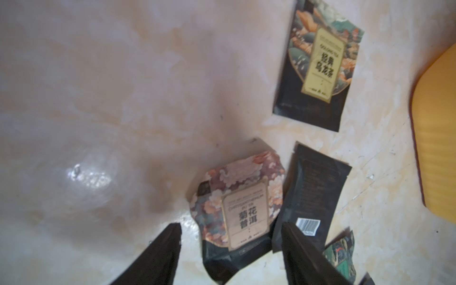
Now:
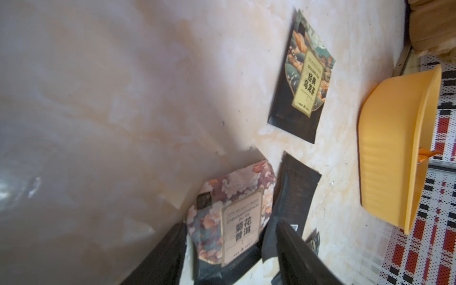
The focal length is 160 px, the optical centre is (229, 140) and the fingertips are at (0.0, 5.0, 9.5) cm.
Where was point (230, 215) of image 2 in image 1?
[231, 203]
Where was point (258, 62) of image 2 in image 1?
[256, 52]
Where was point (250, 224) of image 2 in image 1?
[256, 213]
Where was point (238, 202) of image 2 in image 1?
[238, 191]
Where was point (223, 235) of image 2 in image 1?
[226, 221]
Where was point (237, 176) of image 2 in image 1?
[236, 167]
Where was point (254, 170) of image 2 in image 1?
[255, 161]
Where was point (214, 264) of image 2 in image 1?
[220, 246]
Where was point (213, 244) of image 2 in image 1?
[217, 229]
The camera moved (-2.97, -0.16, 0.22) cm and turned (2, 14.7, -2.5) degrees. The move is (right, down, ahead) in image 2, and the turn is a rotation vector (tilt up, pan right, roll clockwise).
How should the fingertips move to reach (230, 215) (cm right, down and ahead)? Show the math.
In image 1: (231, 203)
Lens distortion: small
Corrected for the turn = (231, 203) rotated by (-2, -14.7, 2.5) degrees = (186, 211)
Disparity in x = 186 − 230 = -44 px
Pixels from centre = 186 − 229 = -43 px
Depth = (focal length × move right − pixels from centre × move ahead) ÷ disparity = (160 × (-2.97) − (-43) × 0.22) ÷ (-44) = (-475.2 − (-9.46)) ÷ (-44) = -465.74 ÷ (-44) = 10.6 cm
Right of the camera ≈ 0.1 cm
Down from the camera ≈ 4.6 cm
Offset = (right, down, depth) − fingertips = (0.1, 4.6, 10.6) − (0.0, 5.0, 9.5) = (0.1, -0.4, 1.1) cm
Would closing now pinch that exact spot? maybe
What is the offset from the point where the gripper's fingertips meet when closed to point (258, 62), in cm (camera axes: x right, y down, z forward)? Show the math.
In image 1: (256, 52)
Lens distortion: small
Corrected for the turn = (256, 52) rotated by (-2, -14.7, 2.5) degrees = (218, 61)
Disparity in x = 218 − 258 = -40 px
Pixels from centre = 218 − 229 = -11 px
Depth = (focal length × move right − pixels from centre × move ahead) ÷ disparity = (160 × (-2.97) − (-11) × 0.22) ÷ (-40) = (-475.2 − (-2.42)) ÷ (-40) = -472.78 ÷ (-40) = 11.8 cm
Right of the camera ≈ 2.1 cm
Down from the camera ≈ -5.4 cm
Offset = (right, down, depth) − fingertips = (2.1, -5.4, 11.8) − (0.0, 5.0, 9.5) = (2.1, -10.4, 2.3) cm
Would closing now pinch that exact spot? no
